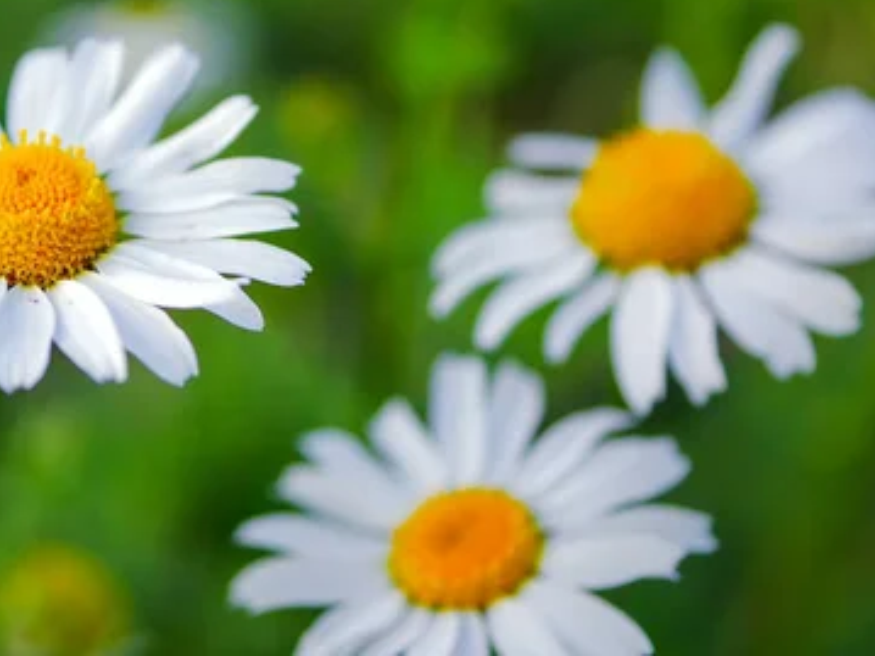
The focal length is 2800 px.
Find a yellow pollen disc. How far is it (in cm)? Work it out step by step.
Location: (664, 201)
Opposite edges: (571, 208), (756, 198)
Apparent size = sqrt((756 - 571)^2 + (208 - 198)^2) = 185 px
Physical size ≈ 1.5 cm
Distance from the camera = focal length * physical size / apparent size = 2800 * 1.5 / 185 = 22.7 cm
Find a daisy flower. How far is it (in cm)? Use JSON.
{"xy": [49, 218], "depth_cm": 20.3}
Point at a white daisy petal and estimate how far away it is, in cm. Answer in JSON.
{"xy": [844, 232], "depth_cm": 22.4}
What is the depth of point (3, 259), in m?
0.201
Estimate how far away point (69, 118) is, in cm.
21.8
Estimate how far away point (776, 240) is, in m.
0.226
